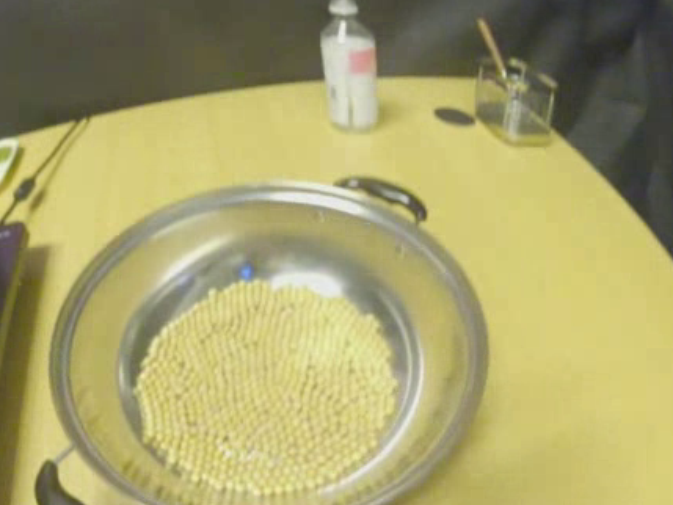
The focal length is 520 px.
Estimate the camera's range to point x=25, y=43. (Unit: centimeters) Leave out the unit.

56.3

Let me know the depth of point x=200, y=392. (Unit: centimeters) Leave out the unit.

33.8

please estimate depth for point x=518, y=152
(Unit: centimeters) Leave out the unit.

63.3

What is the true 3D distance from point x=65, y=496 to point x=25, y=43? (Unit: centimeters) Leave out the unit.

67.5

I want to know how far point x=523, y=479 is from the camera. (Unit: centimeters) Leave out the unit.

30.8

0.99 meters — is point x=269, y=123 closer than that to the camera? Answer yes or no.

yes

